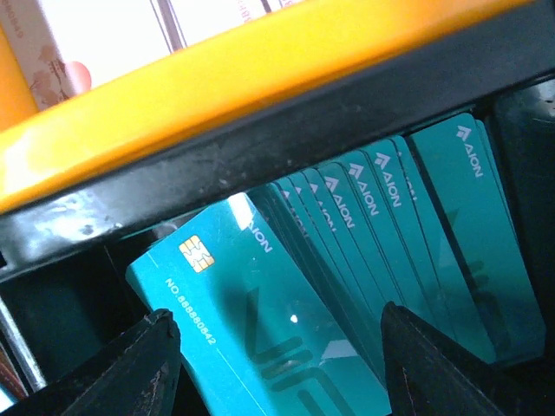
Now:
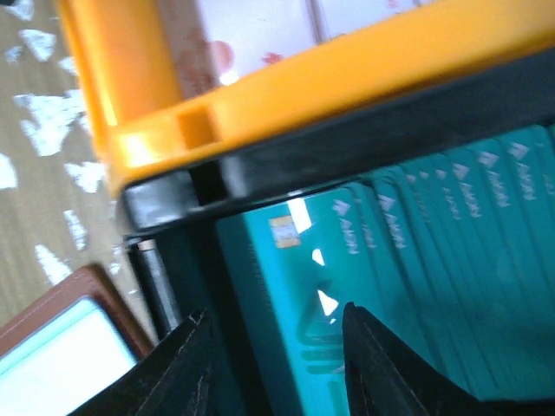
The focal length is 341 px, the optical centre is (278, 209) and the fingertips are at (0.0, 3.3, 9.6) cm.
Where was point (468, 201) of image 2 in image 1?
[341, 212]
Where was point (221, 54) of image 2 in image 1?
[78, 75]
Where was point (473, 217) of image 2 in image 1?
[347, 227]
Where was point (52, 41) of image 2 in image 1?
out of view
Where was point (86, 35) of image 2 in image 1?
out of view
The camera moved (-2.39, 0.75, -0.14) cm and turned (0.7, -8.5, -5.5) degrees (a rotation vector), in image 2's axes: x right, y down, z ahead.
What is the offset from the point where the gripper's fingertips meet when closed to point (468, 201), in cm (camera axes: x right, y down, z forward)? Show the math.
Same point in image 1: (341, 212)
Lens distortion: small
Corrected for the turn = (341, 212) rotated by (-0.7, 8.5, 5.5) degrees = (394, 225)
Shift in x = 394 - 468 = -74 px
Pixels from centre = 394 - 278 = 116 px
Depth = (focal length × move right - pixels from centre × move ahead) / shift = (341 × (-2.39) - 116 × (-0.14)) / (-74) = (-814.99 - (-16.24)) / (-74) = -798.75 / (-74) = 10.8 cm
Right of the camera = (x - centre x) × depth / focal length = (468 - 278) × 10.8 / 341 = 6.0 cm
Down from the camera = (y - centre y) × depth / focal length = (201 - 209) × 10.8 / 341 = -0.3 cm
From the fingertips = (right, down, depth) - fingertips = (6.0, -0.3, 10.8) - (0.0, 3.3, 9.6) = (6.0, -3.6, 1.2) cm
Between the fingers? no
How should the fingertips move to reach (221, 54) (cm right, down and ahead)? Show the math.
Same point in image 1: (78, 75)
Lens distortion: small
Corrected for the turn = (78, 75) rotated by (-0.7, 8.5, 5.5) degrees = (154, 74)
Shift in x = 154 - 221 = -67 px
Pixels from centre = 154 - 278 = -124 px
Depth = (focal length × move right - pixels from centre × move ahead) / shift = (341 × (-2.39) - (-124) × (-0.14)) / (-67) = (-814.99 - 17.36) / (-67) = -832.35 / (-67) = 12.4 cm
Right of the camera = (x - centre x) × depth / focal length = (221 - 278) × 12.4 / 341 = -2.1 cm
Down from the camera = (y - centre y) × depth / focal length = (54 - 209) × 12.4 / 341 = -5.6 cm
From the fingertips = (right, down, depth) - fingertips = (-2.1, -5.6, 12.4) - (0.0, 3.3, 9.6) = (-2.1, -8.9, 2.8) cm
Between the fingers? no
